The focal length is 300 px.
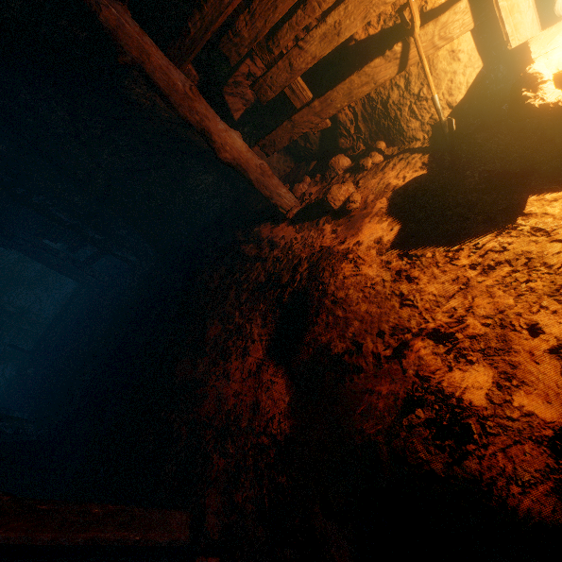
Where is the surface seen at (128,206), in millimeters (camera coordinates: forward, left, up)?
(6648, 3284, 1616)

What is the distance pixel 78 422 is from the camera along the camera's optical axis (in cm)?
537

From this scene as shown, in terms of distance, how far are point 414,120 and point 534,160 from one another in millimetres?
1328

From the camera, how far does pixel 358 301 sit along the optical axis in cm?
260

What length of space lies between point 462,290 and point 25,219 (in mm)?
10830

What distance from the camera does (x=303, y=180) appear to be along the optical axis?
468 cm

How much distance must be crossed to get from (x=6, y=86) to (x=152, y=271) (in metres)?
4.16

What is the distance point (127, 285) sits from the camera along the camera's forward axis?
340 inches

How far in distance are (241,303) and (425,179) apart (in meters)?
2.69

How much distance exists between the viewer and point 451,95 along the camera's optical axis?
288 centimetres

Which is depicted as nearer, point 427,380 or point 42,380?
point 427,380

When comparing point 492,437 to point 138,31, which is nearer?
point 492,437

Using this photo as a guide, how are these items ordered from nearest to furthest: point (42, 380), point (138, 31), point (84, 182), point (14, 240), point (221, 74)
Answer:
point (138, 31) → point (221, 74) → point (84, 182) → point (42, 380) → point (14, 240)

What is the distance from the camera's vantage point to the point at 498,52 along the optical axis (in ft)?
8.93

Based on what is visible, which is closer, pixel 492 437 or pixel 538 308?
pixel 492 437

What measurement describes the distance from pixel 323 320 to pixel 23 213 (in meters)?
9.70

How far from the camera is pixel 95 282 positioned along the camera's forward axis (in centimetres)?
1113

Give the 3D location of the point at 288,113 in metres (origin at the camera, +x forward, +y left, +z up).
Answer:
(4.31, -0.11, 2.38)

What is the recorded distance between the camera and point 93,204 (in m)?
7.25

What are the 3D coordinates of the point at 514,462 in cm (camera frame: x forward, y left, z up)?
(143, -113, -88)

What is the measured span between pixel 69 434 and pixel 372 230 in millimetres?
5892

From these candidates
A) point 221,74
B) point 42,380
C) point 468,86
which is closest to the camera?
point 468,86

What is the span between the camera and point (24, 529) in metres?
1.83
